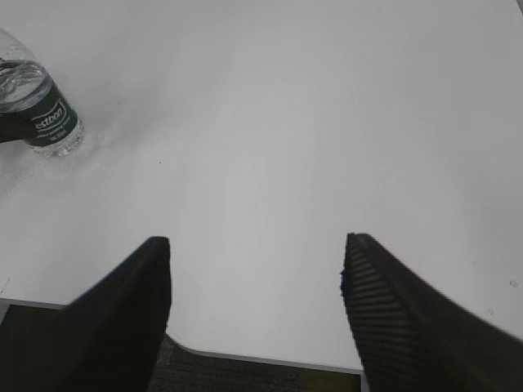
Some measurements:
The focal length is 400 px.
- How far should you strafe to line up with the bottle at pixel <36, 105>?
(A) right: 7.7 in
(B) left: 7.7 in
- B
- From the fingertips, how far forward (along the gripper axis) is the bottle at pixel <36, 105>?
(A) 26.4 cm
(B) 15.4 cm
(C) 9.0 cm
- A
